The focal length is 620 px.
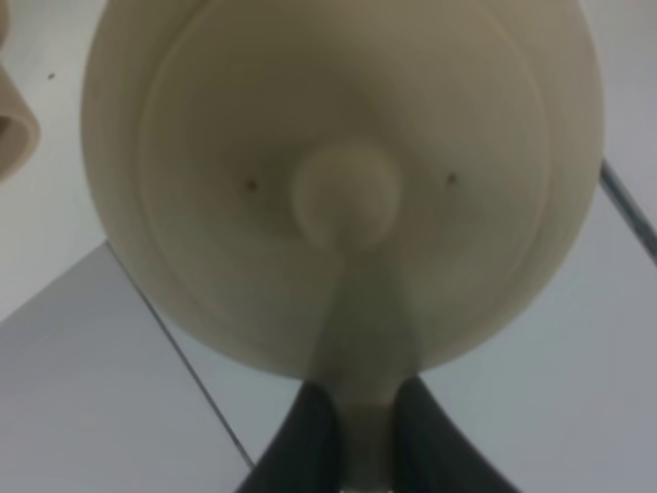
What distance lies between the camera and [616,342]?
17.15 inches

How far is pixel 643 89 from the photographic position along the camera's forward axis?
0.356 m

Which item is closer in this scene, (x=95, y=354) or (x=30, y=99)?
(x=30, y=99)

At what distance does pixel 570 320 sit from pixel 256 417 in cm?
31.3

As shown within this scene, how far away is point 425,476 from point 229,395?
1.813 feet

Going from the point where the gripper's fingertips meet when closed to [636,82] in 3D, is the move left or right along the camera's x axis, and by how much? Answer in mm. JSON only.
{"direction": "right", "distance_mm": 170}

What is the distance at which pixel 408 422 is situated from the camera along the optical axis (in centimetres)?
9.7

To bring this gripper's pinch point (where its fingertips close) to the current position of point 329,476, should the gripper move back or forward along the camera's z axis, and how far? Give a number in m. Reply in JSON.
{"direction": "back", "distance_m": 0.022}

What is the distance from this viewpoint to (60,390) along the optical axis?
0.608 meters

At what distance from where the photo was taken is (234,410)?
2.011 feet

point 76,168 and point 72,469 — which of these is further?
point 72,469

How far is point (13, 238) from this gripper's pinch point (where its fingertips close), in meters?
0.316

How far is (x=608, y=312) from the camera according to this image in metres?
0.432

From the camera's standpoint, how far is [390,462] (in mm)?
103

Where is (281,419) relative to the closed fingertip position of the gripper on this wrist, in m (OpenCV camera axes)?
(-0.050, 0.137, 0.489)

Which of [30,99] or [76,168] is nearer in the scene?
[30,99]

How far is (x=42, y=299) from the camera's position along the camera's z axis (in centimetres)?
60.0

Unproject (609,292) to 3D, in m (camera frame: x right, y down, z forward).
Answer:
(0.188, 0.030, 0.427)

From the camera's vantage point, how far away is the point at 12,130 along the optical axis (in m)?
0.199

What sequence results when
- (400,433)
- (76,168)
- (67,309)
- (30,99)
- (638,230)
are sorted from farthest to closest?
1. (67,309)
2. (638,230)
3. (76,168)
4. (30,99)
5. (400,433)

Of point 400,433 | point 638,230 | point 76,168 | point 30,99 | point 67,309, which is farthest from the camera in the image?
point 67,309

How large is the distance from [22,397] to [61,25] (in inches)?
19.35

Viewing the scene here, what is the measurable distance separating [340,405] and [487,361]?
1.402 ft

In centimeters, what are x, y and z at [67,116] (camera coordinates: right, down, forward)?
(-11.6, -5.8, 27.8)

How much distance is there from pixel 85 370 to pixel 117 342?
0.131 feet

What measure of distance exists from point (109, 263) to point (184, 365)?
0.399ft

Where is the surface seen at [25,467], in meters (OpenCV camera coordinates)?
(-0.295, 0.213, 0.610)
